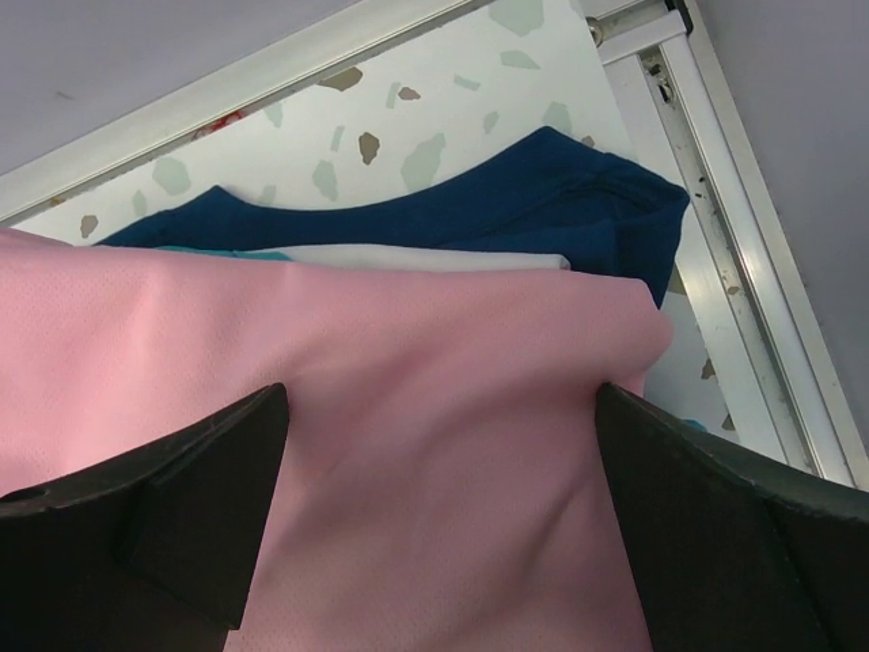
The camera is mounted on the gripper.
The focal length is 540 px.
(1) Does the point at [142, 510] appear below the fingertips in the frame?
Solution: Yes.
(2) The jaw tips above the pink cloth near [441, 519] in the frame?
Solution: Yes.
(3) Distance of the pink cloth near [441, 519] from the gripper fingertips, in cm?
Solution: Around 3.2 cm, I'd say.
